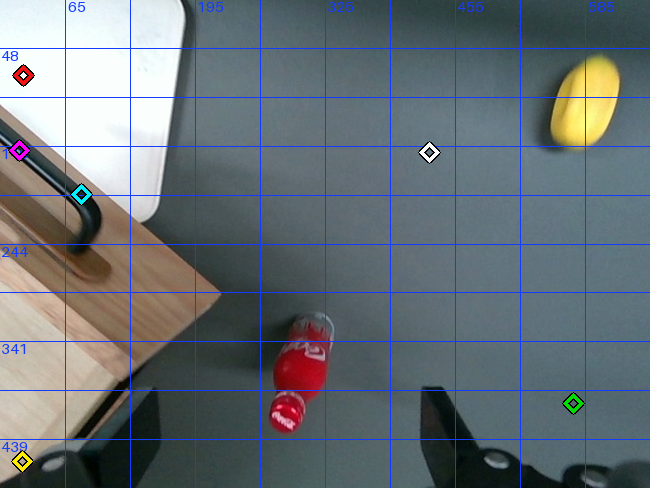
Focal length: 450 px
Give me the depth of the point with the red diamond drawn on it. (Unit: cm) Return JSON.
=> {"estimate_cm": 50.9}
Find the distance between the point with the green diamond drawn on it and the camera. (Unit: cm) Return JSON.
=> {"estimate_cm": 54.3}
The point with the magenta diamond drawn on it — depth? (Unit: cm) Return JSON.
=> {"estimate_cm": 23.9}
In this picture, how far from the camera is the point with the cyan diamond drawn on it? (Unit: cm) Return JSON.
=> {"estimate_cm": 25.3}
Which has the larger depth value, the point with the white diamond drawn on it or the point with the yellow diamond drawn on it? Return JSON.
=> {"estimate": "point with the white diamond drawn on it"}
